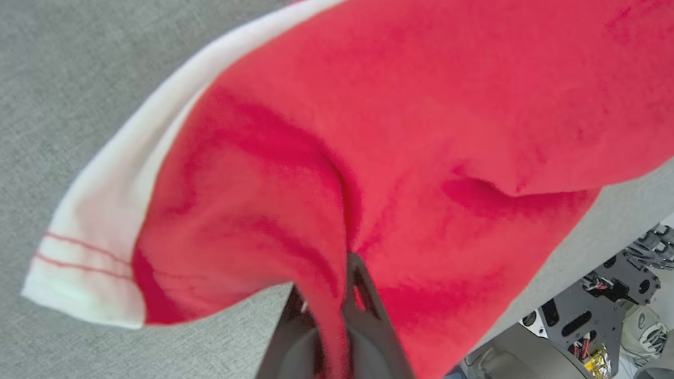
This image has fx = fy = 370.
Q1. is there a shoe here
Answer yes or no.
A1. no

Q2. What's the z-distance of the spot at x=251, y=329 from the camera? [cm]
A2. approximately 18.5 cm

